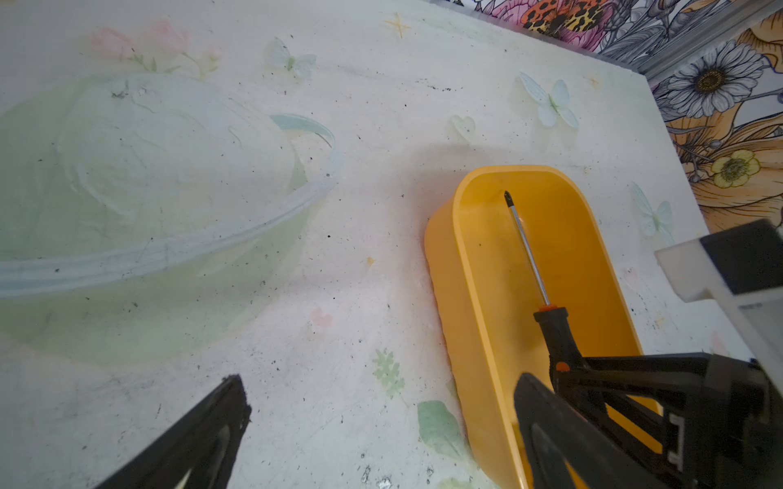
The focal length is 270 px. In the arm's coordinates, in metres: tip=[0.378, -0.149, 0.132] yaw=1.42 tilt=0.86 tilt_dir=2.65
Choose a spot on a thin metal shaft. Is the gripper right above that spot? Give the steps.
Thin metal shaft: pixel (509, 201)
Spot straight below the gripper: (320, 365)
Error right in the picture ~ 0.170 m
Error up in the picture ~ 0.137 m
Picture right, in the arm's axes = (cos(yaw), sin(yaw)) = (cos(1.42), sin(1.42)) = (0.150, 0.989)
Picture up, in the arm's axes = (-sin(yaw), cos(yaw)) = (-0.989, 0.150)
Move = error right * picture right + error up * picture up = 0.170 * (0.150, 0.989) + 0.137 * (-0.989, 0.150) = (-0.110, 0.189) m
Target = tip + move = (0.378, -0.149) + (-0.110, 0.189) = (0.268, 0.040) m
Distance to move = sqrt((-0.110)**2 + 0.189**2) = 0.219 m
Lined up (within 0.02 m)? 0.219 >= 0.02, so no
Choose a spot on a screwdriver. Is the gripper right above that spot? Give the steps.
Screwdriver: pixel (567, 359)
Spot straight below the gripper: (320, 365)
Error right in the picture ~ 0.188 m
Error up in the picture ~ 0.001 m
Picture right, in the arm's axes = (cos(yaw), sin(yaw)) = (cos(1.42), sin(1.42)) = (0.150, 0.989)
Picture up, in the arm's axes = (-sin(yaw), cos(yaw)) = (-0.989, 0.150)
Move = error right * picture right + error up * picture up = 0.188 * (0.150, 0.989) + 0.001 * (-0.989, 0.150) = (0.027, 0.186) m
Target = tip + move = (0.378, -0.149) + (0.027, 0.186) = (0.405, 0.037) m
Distance to move = sqrt(0.027**2 + 0.186**2) = 0.188 m
Lined up (within 0.02 m)? 0.188 >= 0.02, so no
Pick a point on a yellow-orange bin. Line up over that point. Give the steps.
Yellow-orange bin: pixel (487, 296)
Spot straight below the gripper: (320, 365)
Error right in the picture ~ 0.165 m
Error up in the picture ~ 0.054 m
Picture right, in the arm's axes = (cos(yaw), sin(yaw)) = (cos(1.42), sin(1.42)) = (0.150, 0.989)
Picture up, in the arm's axes = (-sin(yaw), cos(yaw)) = (-0.989, 0.150)
Move = error right * picture right + error up * picture up = 0.165 * (0.150, 0.989) + 0.054 * (-0.989, 0.150) = (-0.029, 0.171) m
Target = tip + move = (0.378, -0.149) + (-0.029, 0.171) = (0.349, 0.022) m
Distance to move = sqrt((-0.029)**2 + 0.171**2) = 0.173 m
Lined up already (within 0.02 m)? 0.173 >= 0.02, so no
